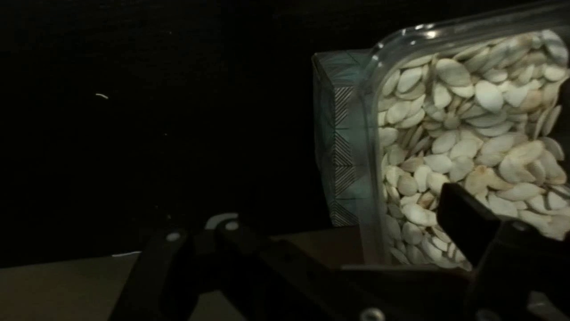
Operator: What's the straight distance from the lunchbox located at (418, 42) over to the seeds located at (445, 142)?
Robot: 6.7 centimeters
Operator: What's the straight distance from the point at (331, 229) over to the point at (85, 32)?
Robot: 34.6 centimeters
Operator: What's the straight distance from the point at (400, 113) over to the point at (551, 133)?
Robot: 8.4 centimeters
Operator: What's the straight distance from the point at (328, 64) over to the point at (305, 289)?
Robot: 22.3 centimeters
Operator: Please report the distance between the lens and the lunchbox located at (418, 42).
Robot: 17.8 centimeters
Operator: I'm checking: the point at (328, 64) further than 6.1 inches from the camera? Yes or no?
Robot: yes
